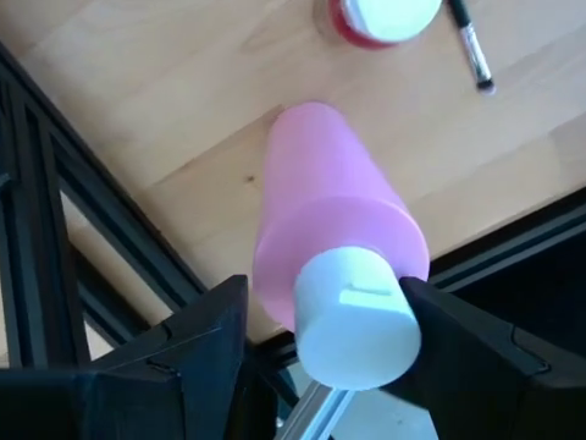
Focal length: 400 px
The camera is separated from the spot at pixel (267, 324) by 29 centimeters.
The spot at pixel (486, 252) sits 26 centimeters from the camera.
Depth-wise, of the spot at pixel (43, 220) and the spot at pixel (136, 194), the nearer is the spot at pixel (43, 220).
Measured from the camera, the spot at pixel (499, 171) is 24 centimeters away.
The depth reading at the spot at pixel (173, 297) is 25 centimeters.
